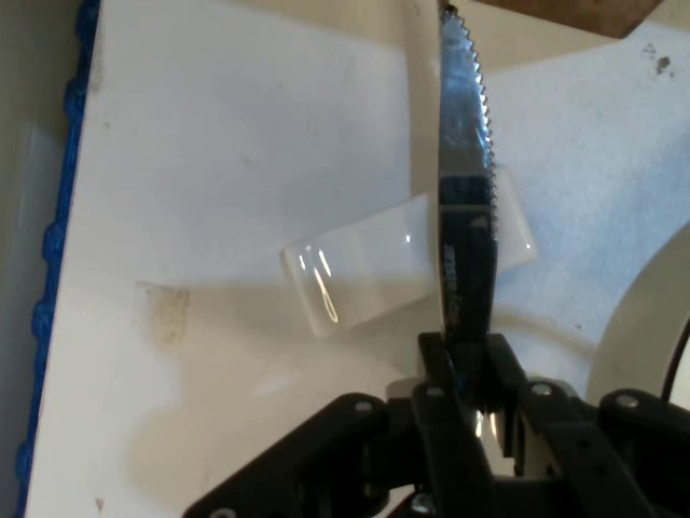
Which is the more faraway one, pixel (466, 89) or pixel (126, 24)? Pixel (126, 24).
Please report the distance between the lens and pixel (387, 194). Measure in m. Roughly 0.215 meters.
Can you estimate how far pixel (387, 194) is from pixel (97, 292) (m)? Roughly 0.105 meters.
depth of pixel (575, 276)
Measure in m. Roughly 0.208 meters.
quick q: pixel (97, 292) under 0.1 meters from the cam? No.
How far apart are pixel (575, 276) and pixel (424, 151) in real space, point to point (m)? Roughly 0.063 meters.
